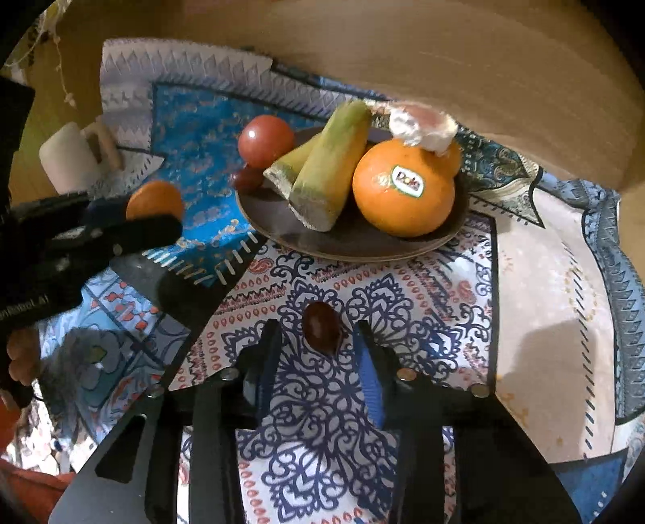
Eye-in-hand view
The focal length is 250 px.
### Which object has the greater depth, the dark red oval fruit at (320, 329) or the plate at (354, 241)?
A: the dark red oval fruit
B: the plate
B

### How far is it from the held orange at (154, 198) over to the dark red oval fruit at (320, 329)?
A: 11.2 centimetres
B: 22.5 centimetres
A

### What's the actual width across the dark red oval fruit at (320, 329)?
1.9 centimetres.

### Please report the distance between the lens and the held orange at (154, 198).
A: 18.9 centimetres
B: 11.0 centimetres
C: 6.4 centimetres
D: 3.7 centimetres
B

